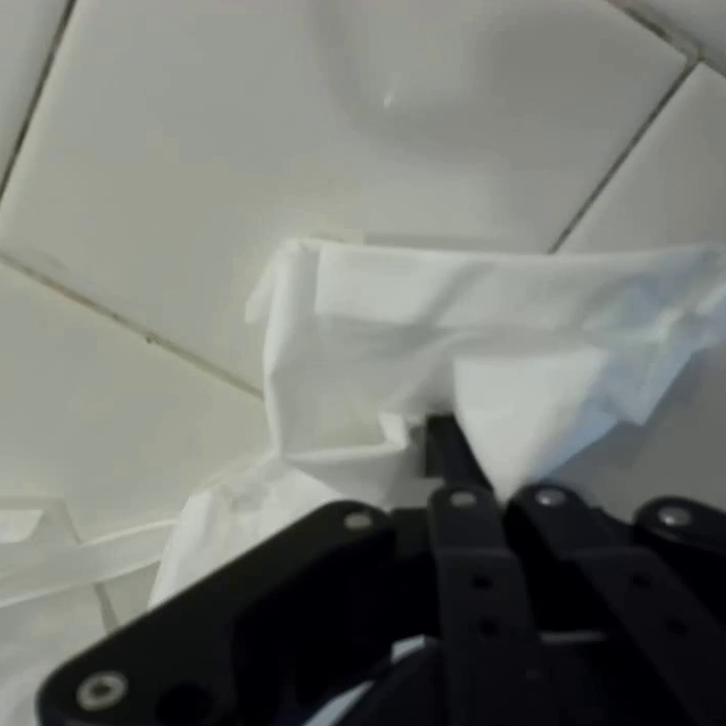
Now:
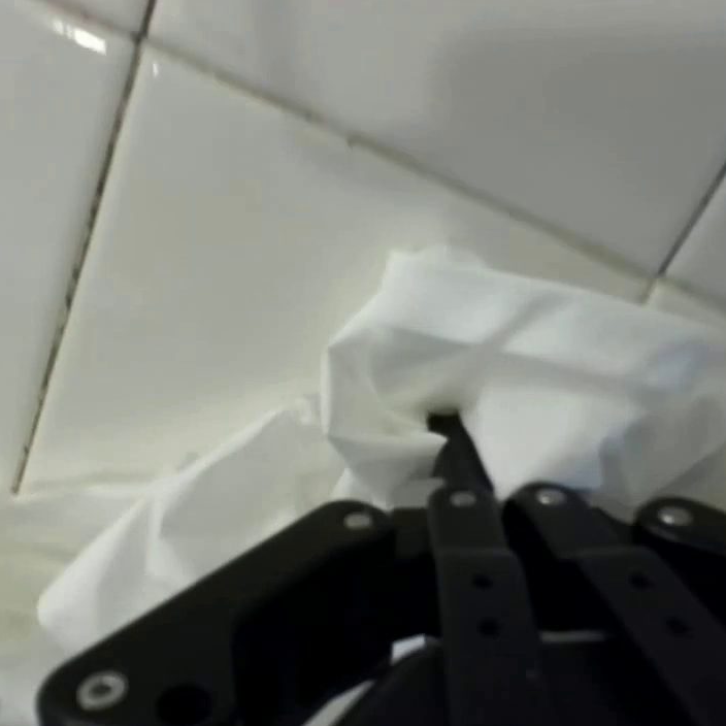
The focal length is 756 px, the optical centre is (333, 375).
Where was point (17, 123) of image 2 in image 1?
out of view
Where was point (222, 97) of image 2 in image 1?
[40, 285]
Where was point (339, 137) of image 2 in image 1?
[135, 326]
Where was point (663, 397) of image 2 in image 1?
hidden
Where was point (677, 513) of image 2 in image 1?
on the gripper
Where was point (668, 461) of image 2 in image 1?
hidden
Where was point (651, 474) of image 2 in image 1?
hidden
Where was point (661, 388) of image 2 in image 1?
hidden
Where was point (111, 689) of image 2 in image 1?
on the gripper
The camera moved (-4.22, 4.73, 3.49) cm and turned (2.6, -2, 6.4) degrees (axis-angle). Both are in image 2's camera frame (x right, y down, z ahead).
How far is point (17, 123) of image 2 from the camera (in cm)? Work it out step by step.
Match in image 1: out of view, so can't triangulate
Depth: about 14.8 cm
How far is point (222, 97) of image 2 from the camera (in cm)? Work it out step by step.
Match in image 1: (40, 285)
Lens distortion: small
Without the rotation = (40, 285) rotated by (-2.6, 2, -6.4) degrees = (65, 352)
Parallax in y = 352 - 97 = 255 px
Pixels from centre = 352 - 375 = -23 px
Depth = (focal length * move down - pixels from centre * move ahead) / parallax = (756 * 4.73 - (-23) * 3.49) / 255 = (3575.88 - (-80.27)) / 255 = 3656.15 / 255 = 14.3 cm
